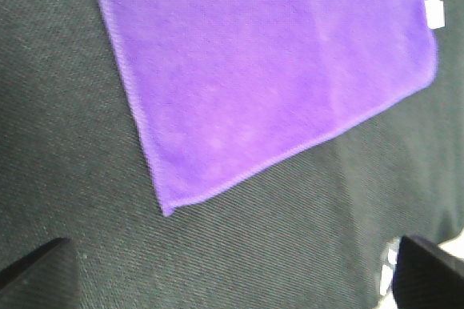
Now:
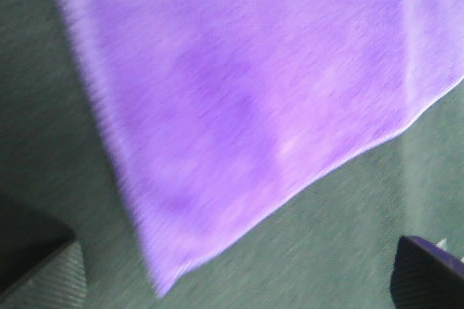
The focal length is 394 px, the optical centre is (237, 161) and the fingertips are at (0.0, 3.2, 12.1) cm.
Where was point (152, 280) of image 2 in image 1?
[160, 204]
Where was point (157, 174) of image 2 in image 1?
[162, 139]
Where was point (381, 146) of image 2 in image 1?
[322, 145]
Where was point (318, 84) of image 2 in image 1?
[267, 98]
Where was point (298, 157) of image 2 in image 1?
[257, 145]
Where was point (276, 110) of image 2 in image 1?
[237, 111]
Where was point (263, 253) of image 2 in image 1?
[237, 211]
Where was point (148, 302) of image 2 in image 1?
[157, 218]
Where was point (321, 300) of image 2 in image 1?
[287, 261]
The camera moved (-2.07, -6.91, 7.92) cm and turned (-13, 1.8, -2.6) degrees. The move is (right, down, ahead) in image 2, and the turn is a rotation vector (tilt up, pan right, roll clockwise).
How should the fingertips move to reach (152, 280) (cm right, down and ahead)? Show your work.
In image 1: (160, 204)
Lens distortion: small
Without the rotation = (160, 204) rotated by (13, -1.8, 2.6) degrees = (147, 110)
Parallax in y = 110 - 280 = -170 px
Pixels from centre = 110 - 161 = -51 px
Depth = (focal length * move down - pixels from centre * move ahead) / parallax = (394 * (-6.91) - (-51) * 7.92) / (-170) = (-2722.54 - (-403.92)) / (-170) = -2318.62 / (-170) = 13.6 cm
Right of the camera = (x - centre x) * depth / focal length = (152 - 237) * 13.6 / 394 = -2.9 cm
Down from the camera = (y - centre y) * depth / focal length = (280 - 161) * 13.6 / 394 = 4.1 cm
From the fingertips = (right, down, depth) - fingertips = (-2.9, 4.1, 13.6) - (0.0, 3.2, 12.1) = (-2.9, 0.9, 1.5) cm
Is that point where the fingertips would close? maybe
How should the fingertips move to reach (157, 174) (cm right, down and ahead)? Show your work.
In image 1: (162, 139)
Lens distortion: small
Without the rotation = (162, 139) rotated by (13, -1.8, 2.6) degrees = (149, 42)
Parallax in y = 42 - 174 = -132 px
Pixels from centre = 42 - 161 = -119 px
Depth = (focal length * move down - pixels from centre * move ahead) / parallax = (394 * (-6.91) - (-119) * 7.92) / (-132) = (-2722.54 - (-942.48)) / (-132) = -1780.06 / (-132) = 13.5 cm
Right of the camera = (x - centre x) * depth / focal length = (157 - 237) * 13.5 / 394 = -2.7 cm
Down from the camera = (y - centre y) * depth / focal length = (174 - 161) * 13.5 / 394 = 0.4 cm
From the fingertips = (right, down, depth) - fingertips = (-2.7, 0.4, 13.5) - (0.0, 3.2, 12.1) = (-2.7, -2.8, 1.4) cm
Is that point where the fingertips would close? no
